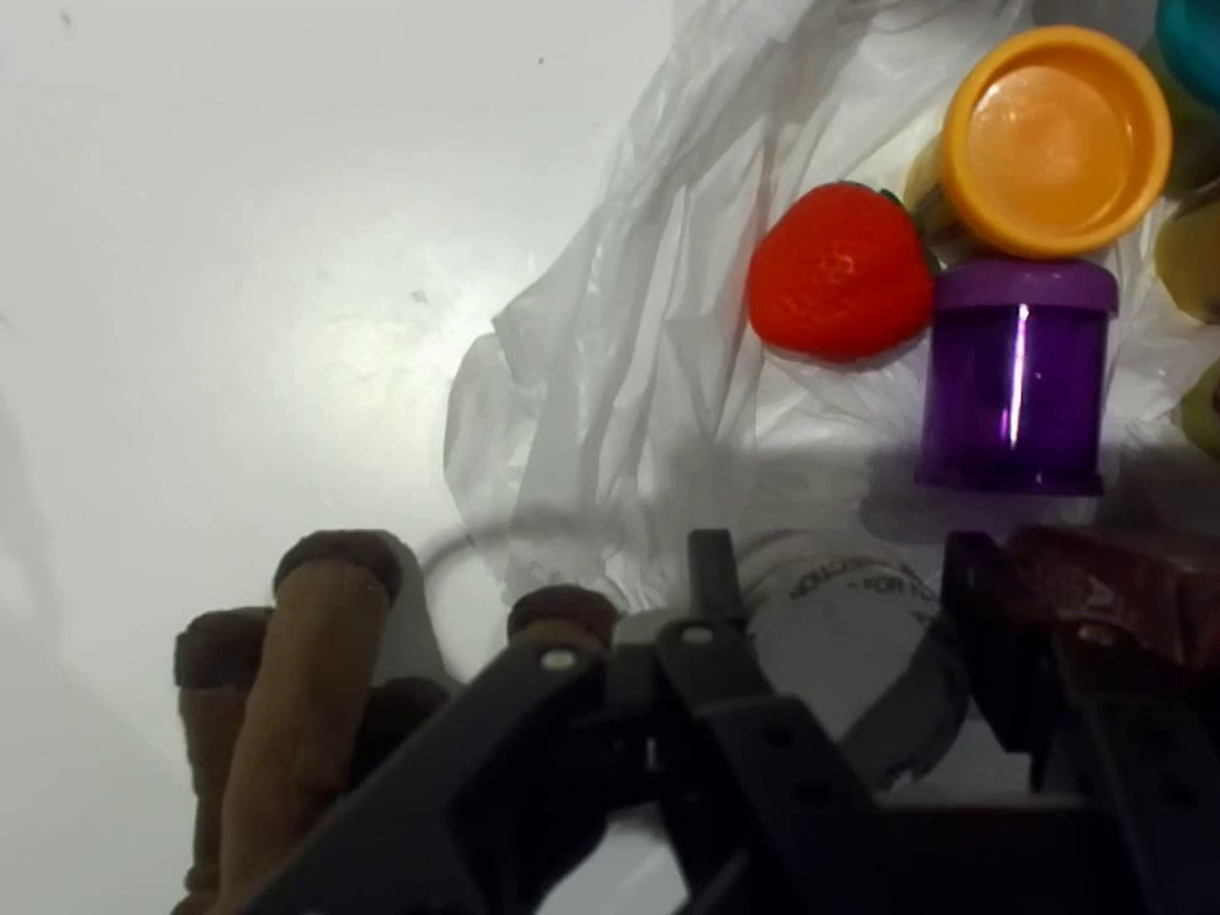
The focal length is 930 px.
**Question:** How much is the width of the strawberry seen at (838,273), in centimetres? Format: JSON
**Answer:** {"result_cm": 4.5}

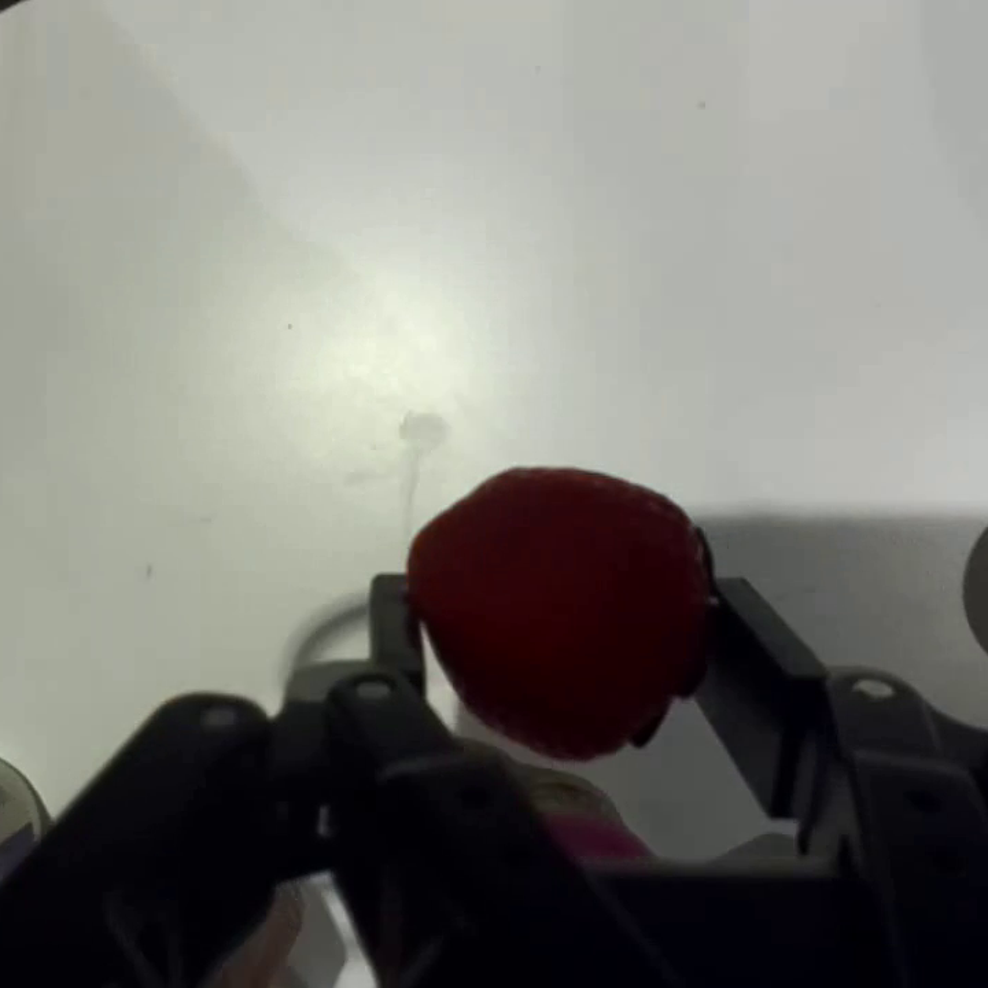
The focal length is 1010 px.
**Question:** How much is the width of the round red toy seen at (555,605), in centimetres? Format: JSON
**Answer:** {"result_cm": 4.4}

